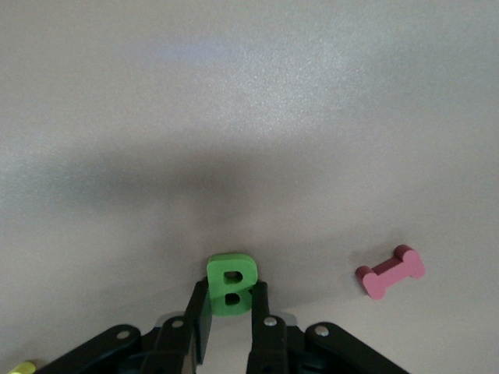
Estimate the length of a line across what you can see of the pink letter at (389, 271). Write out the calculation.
Actual size ≈ 3.3 cm
Edges: (361, 287), (419, 256)
Size in the image = √((419 − 361)² + (287 − 256)²) = 66 px
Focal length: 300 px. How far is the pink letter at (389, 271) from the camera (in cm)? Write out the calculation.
Depth = focal length × actual size ÷ size in the image = 300 × 3.3 ÷ 66 = 15.0 cm
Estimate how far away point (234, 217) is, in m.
0.150
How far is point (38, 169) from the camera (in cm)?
14.1
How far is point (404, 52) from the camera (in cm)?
14.0
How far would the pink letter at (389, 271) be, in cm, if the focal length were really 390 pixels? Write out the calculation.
Depth = focal length × actual size ÷ size in the image = 390 × 3.3 ÷ 66 = 19.5 cm
